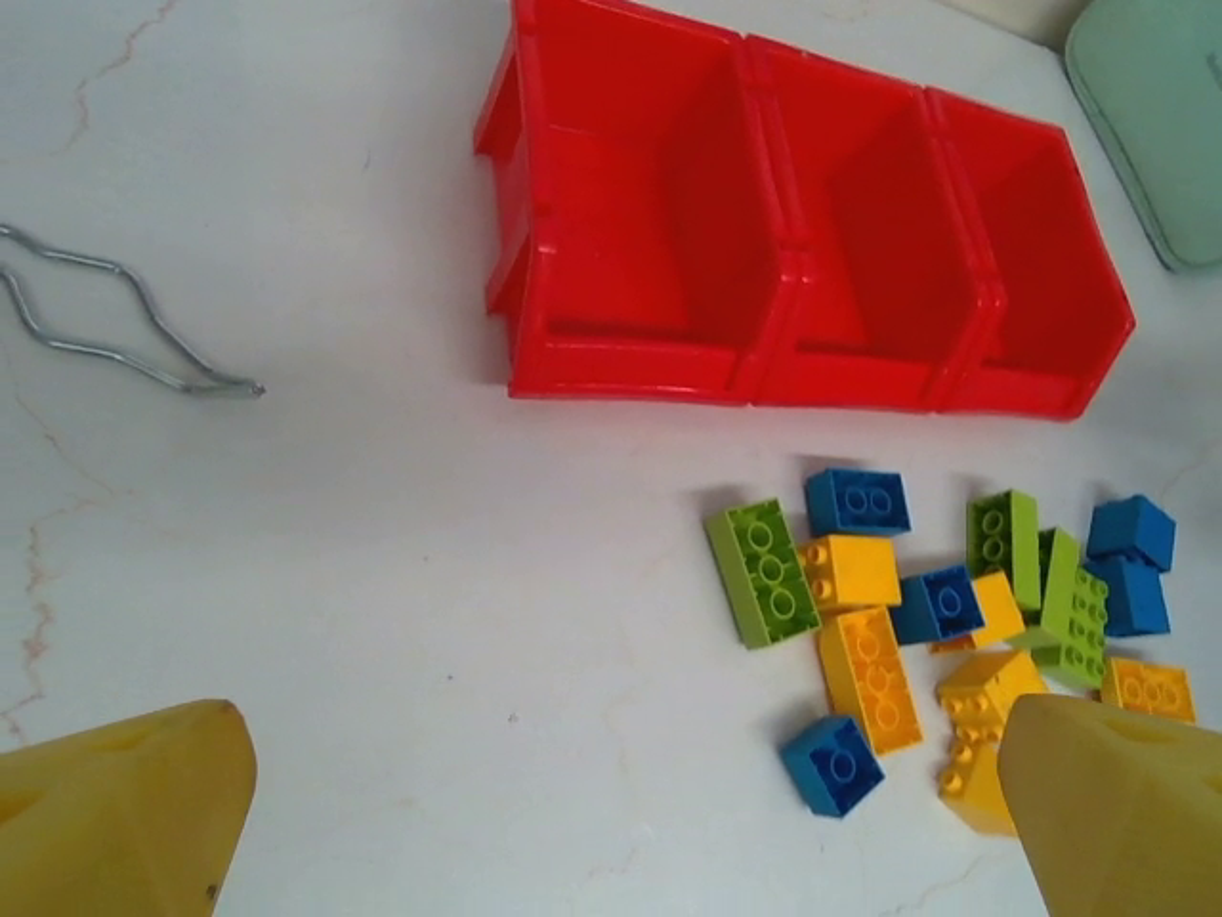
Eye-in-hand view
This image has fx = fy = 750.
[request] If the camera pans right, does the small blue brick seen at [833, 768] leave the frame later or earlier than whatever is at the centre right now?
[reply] later
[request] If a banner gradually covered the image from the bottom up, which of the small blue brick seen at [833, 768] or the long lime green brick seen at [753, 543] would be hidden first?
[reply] the small blue brick
